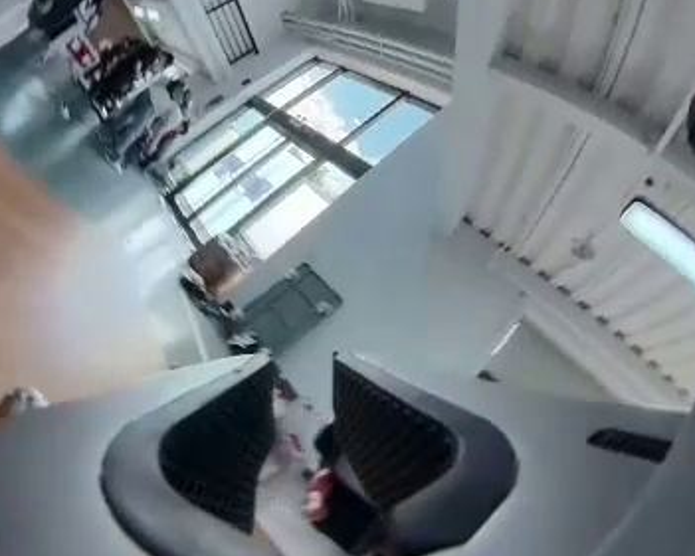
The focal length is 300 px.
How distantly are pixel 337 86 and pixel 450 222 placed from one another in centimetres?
397.2

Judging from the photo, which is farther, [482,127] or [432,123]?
[432,123]

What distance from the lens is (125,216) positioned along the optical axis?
250.1cm

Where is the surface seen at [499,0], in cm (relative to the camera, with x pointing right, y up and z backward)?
(86.8, 136.4, -107.9)

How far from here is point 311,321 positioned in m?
3.038

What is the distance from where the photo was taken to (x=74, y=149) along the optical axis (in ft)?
6.771

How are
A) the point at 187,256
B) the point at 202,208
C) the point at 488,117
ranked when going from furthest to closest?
the point at 202,208 > the point at 187,256 > the point at 488,117

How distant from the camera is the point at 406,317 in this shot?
3.041 meters

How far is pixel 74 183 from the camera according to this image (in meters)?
1.794

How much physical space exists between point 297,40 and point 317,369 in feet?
22.633

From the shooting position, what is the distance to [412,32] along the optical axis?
4236 mm

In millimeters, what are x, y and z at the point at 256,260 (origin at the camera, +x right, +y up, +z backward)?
(-1154, 206, -3706)

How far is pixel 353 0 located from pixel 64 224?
6764 millimetres

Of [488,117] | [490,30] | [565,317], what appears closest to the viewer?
[490,30]

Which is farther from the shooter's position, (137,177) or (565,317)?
(137,177)

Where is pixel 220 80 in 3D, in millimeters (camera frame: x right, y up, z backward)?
(-2725, 4284, -5202)

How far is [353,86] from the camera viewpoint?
197.82 inches

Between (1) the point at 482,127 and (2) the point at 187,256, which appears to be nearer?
(1) the point at 482,127

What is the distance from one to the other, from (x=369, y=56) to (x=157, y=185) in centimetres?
471.5

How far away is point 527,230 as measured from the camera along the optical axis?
8.439ft

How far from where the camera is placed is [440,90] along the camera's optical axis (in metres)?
4.132

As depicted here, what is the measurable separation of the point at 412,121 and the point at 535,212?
2.981 metres

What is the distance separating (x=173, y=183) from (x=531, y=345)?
5804 millimetres
